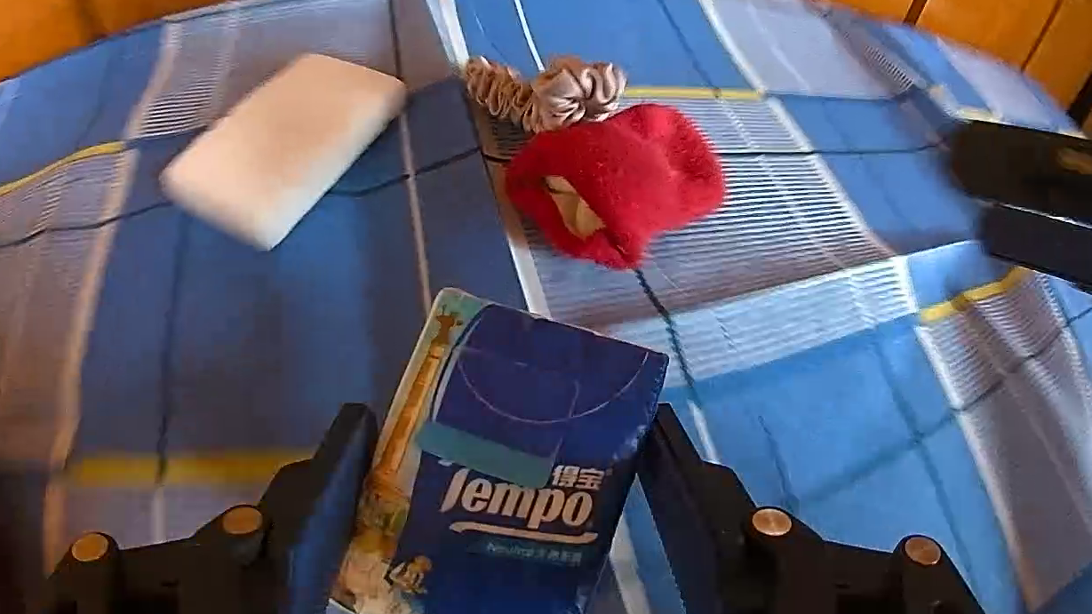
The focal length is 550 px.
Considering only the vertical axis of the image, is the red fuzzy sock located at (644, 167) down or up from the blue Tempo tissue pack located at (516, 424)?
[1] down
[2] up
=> [2] up
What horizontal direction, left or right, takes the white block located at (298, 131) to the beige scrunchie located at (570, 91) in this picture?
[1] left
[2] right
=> [2] right
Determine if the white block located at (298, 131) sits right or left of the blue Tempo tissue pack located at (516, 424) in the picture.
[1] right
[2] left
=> [2] left
